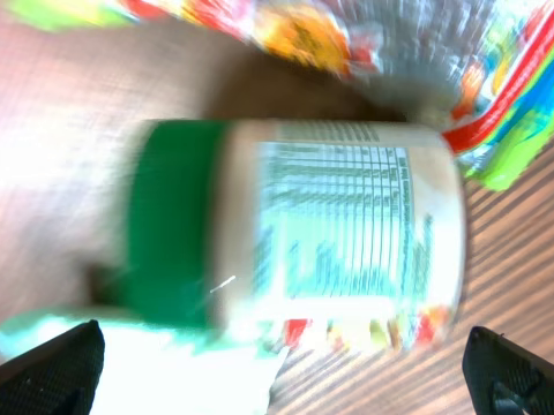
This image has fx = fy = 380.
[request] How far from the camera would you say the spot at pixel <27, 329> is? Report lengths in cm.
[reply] Around 16 cm.
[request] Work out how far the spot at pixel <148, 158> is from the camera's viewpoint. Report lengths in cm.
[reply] The depth is 10 cm.
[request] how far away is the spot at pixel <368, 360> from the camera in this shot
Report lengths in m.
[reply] It's roughly 0.19 m from the lens.
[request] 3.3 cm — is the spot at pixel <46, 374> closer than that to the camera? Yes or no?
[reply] No
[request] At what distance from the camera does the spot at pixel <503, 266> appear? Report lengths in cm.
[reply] Around 16 cm.
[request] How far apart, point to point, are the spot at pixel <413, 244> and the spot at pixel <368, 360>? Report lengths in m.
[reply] 0.13 m
